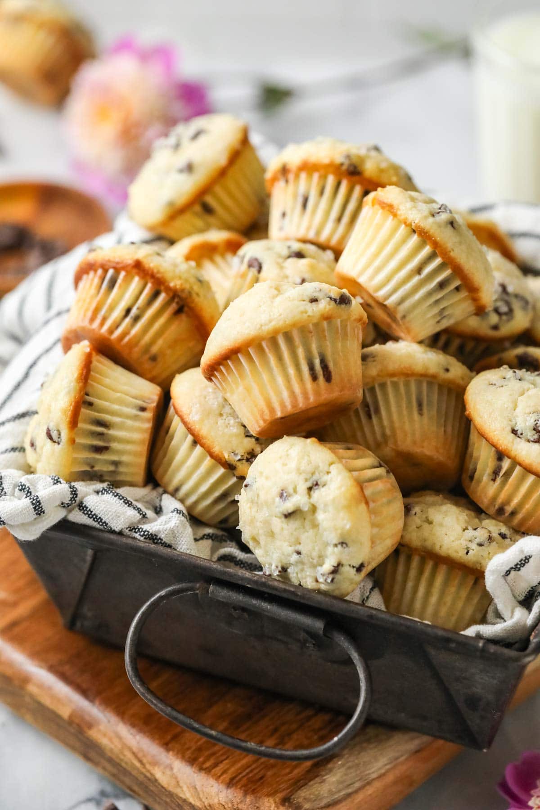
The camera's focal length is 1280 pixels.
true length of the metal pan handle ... 2.7 inches.
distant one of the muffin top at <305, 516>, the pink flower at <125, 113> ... The pink flower.
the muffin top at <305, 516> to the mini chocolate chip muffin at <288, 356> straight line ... 1.9 inches.
